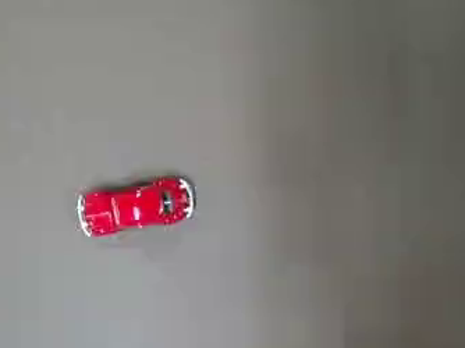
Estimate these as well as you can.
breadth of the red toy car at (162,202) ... 4.1 cm.
